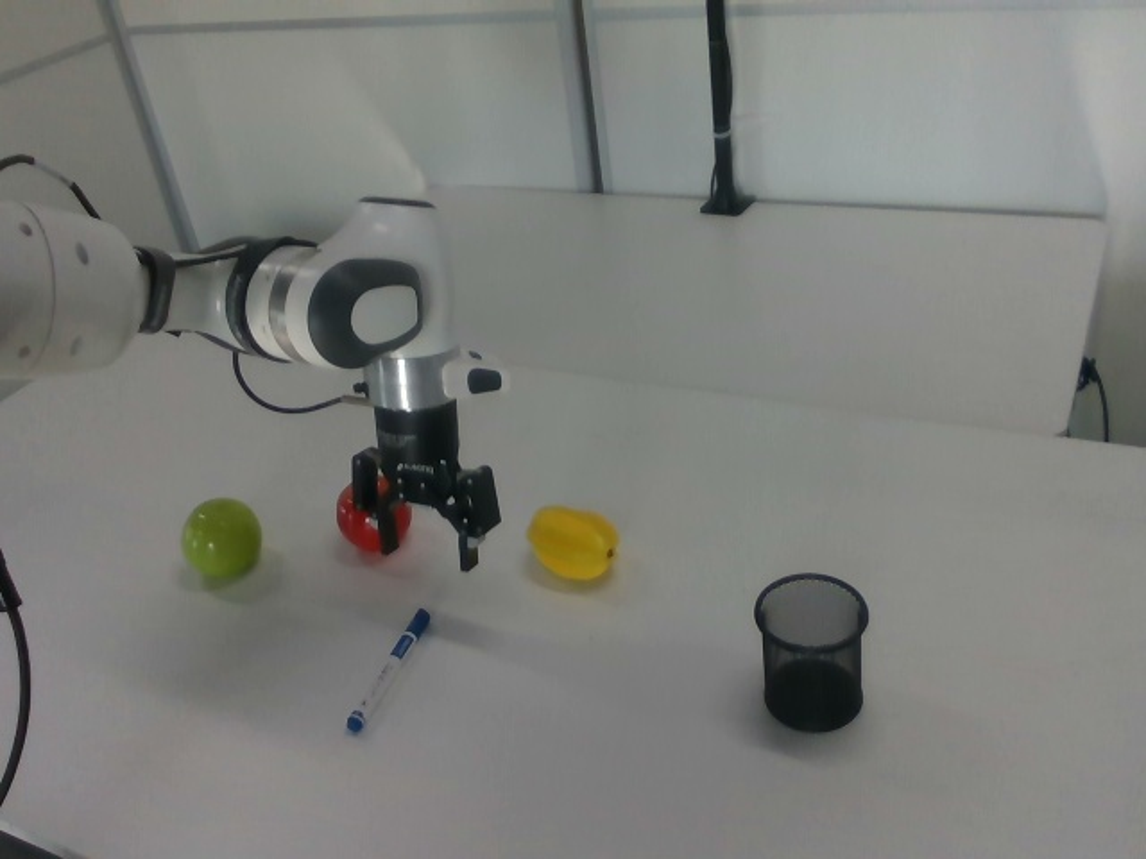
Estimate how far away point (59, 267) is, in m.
0.646
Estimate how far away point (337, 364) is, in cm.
86.3
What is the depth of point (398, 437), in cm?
96.7
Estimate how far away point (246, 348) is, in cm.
91.2
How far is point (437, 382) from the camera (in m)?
0.951
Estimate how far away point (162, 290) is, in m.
0.836
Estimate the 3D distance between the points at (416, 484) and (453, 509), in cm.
4.1
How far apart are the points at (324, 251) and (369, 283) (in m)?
0.049
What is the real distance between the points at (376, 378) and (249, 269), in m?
0.142
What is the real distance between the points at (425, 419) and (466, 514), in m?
0.109
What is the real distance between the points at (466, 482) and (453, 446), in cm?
3.7
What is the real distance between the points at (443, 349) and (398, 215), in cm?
12.4
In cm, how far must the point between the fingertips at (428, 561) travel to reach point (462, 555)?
5.2
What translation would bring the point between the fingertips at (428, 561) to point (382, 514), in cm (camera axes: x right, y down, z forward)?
-4.3, -4.6, -0.9
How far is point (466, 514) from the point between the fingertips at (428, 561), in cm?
6.9
